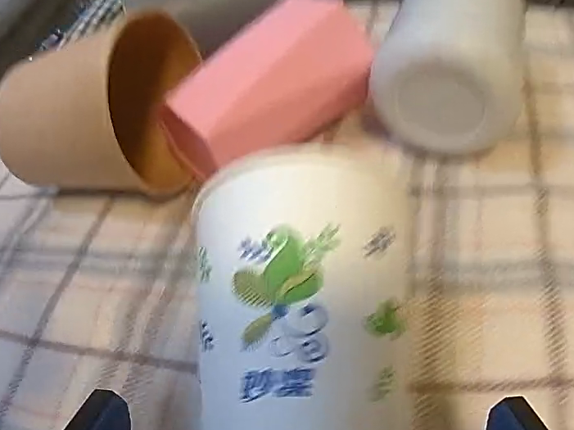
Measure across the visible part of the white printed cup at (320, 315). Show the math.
True size ~ 5.5 cm
Endpoints: (198, 316), (406, 315)
Size in the image = sqrt((406 - 198)**2 + (316 - 315)**2) = 208 px
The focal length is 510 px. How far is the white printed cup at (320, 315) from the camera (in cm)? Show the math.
Depth = focal length * true size / size in the image = 510 * 5.5 / 208 = 13.5 cm
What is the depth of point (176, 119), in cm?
20.8
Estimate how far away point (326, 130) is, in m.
0.257
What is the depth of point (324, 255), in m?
0.126
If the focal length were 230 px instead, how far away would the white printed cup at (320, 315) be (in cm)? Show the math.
Depth = focal length * true size / size in the image = 230 * 5.5 / 208 = 6.1 cm
